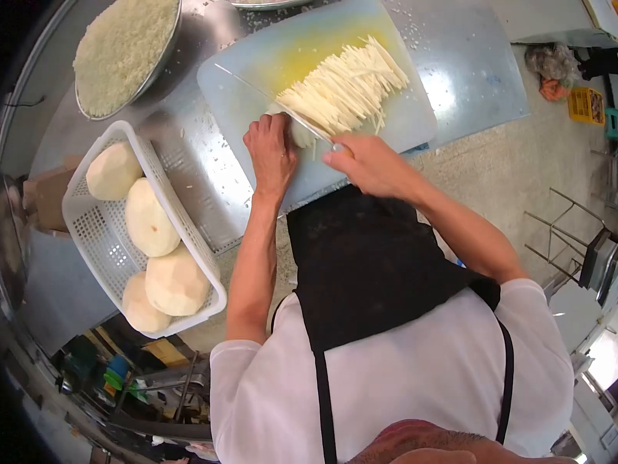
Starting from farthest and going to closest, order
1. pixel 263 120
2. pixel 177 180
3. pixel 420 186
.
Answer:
pixel 177 180
pixel 263 120
pixel 420 186

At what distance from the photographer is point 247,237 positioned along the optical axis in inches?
15.29

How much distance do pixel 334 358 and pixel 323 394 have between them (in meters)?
0.037

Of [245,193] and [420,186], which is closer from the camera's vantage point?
[420,186]

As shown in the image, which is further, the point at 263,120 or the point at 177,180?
the point at 177,180

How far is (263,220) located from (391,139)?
0.280 meters

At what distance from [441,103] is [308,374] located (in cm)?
54.0

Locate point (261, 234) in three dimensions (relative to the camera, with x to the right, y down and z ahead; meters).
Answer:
(-0.077, 0.004, 0.384)

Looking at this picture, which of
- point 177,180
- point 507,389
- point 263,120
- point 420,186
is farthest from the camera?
point 177,180

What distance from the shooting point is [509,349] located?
0.143m

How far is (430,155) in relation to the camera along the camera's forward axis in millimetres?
1216

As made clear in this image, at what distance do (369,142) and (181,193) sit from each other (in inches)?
16.14

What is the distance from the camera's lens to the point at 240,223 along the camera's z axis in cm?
50.1

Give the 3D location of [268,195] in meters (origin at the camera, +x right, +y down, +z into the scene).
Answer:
(-0.065, -0.058, 0.375)

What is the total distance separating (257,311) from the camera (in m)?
0.379

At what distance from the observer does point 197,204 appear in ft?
1.594

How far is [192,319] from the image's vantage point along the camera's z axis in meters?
0.470

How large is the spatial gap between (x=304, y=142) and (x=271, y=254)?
206 millimetres

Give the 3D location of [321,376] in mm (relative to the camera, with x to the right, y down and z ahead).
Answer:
(7, 125, 180)

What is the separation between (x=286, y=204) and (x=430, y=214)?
0.925 feet

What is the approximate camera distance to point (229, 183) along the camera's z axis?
0.475m

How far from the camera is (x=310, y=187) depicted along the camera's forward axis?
45.6cm

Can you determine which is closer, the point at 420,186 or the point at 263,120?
the point at 420,186
